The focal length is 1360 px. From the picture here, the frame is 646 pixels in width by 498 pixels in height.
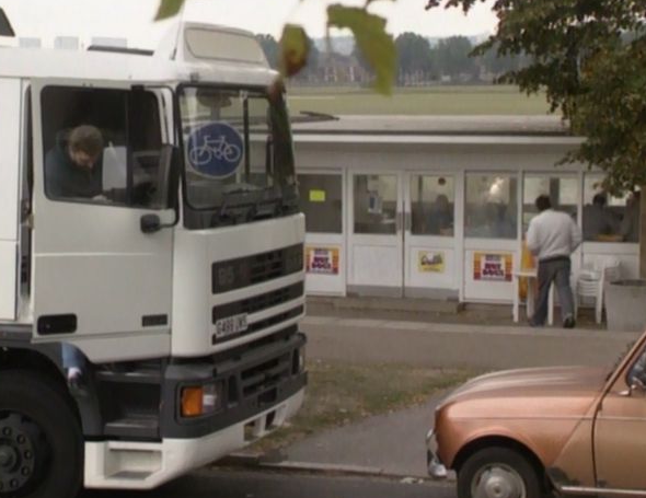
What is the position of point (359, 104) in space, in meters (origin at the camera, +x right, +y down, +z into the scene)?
(0.58, -2.27, 21.43)

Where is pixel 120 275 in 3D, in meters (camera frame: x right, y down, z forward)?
(-1.18, 0.15, 7.99)

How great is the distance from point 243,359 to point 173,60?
191cm

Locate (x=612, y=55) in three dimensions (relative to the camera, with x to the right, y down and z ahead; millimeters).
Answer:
(3185, -2131, 14988)

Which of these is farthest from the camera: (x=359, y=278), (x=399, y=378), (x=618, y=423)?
(x=359, y=278)

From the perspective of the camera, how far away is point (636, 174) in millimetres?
15369

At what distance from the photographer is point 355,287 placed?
66.3ft

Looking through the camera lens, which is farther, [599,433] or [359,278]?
[359,278]

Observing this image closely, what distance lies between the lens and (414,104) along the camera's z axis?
849 inches

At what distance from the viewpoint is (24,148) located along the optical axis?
7.83 m

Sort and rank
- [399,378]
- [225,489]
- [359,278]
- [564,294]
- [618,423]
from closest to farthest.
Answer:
[618,423] → [225,489] → [399,378] → [564,294] → [359,278]

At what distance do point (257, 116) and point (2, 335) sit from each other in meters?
2.27

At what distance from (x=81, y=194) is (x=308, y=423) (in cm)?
411

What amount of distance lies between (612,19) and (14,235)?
989cm

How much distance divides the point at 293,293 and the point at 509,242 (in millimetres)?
10266

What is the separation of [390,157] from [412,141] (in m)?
0.96

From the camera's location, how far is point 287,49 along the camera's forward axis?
10.3 feet

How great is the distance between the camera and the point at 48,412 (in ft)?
26.2

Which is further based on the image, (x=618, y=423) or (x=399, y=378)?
(x=399, y=378)

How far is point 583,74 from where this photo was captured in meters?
15.8

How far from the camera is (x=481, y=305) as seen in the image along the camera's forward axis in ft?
63.4

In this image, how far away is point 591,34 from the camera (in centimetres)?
1585

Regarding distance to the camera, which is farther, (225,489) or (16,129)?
(225,489)
